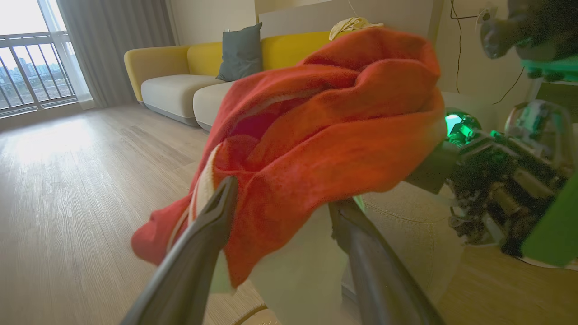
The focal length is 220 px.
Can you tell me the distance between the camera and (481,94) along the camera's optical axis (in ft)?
4.273

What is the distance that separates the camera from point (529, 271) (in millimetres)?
612

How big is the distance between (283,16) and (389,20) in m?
0.903

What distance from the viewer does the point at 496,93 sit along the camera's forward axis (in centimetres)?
125.6

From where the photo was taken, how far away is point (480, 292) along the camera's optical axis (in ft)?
1.880

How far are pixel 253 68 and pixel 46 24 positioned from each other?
102.03 inches

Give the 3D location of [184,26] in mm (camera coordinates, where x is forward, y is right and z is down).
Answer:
(2934, -1382, -1755)

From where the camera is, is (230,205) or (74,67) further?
(74,67)

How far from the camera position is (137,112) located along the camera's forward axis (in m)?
2.422

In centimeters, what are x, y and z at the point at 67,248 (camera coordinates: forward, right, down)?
(76.8, -79.7, 33.3)

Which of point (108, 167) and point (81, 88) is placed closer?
point (108, 167)

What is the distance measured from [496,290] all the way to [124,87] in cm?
379.1

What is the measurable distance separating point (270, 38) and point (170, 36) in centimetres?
223.9

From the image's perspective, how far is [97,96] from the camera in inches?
105.83

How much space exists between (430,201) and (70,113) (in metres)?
3.654

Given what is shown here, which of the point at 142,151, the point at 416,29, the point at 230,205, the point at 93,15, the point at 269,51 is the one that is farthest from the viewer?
the point at 93,15

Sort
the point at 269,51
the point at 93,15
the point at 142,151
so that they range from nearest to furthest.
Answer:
1. the point at 142,151
2. the point at 269,51
3. the point at 93,15

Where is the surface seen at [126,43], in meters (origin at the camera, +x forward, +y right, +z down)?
(2.784, -2.071, -1.468)

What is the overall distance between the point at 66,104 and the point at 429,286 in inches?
145.03

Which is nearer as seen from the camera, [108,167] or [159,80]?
[108,167]

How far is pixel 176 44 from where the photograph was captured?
3221mm

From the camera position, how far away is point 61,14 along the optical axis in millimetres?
2266

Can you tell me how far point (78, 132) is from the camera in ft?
6.354
